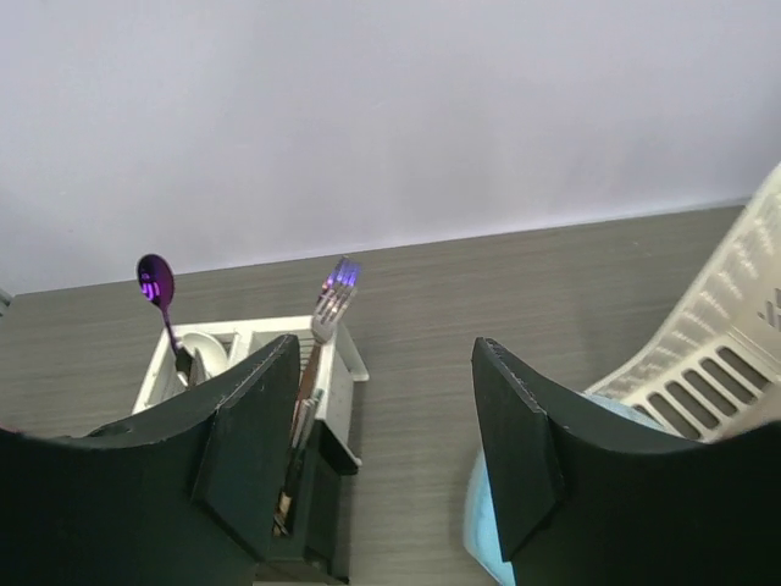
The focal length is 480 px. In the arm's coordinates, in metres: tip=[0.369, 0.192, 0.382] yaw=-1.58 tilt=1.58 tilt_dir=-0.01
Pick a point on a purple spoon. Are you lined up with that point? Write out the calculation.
Purple spoon: pixel (153, 271)
Where the gripper would land if lowered straight down: (470, 560)
Gap right in the picture ~ -0.275 m
Gap up in the picture ~ 0.235 m
Picture right, in the arm's axes = (cos(yaw), sin(yaw)) = (cos(-1.58), sin(-1.58)) = (-0.009, -1.000)
Picture up, in the arm's axes = (-sin(yaw), cos(yaw)) = (1.000, -0.009)
Move = gap right * picture right + gap up * picture up = -0.275 * (-0.009, -1.000) + 0.235 * (1.000, -0.009) = (0.237, 0.273) m
New position = tip + move = (0.369, 0.192) + (0.237, 0.273) = (0.606, 0.465) m
Distance to move = sqrt(0.237**2 + 0.273**2) = 0.362 m
Lined up (within 0.02 m)? 0.362 >= 0.02, so no
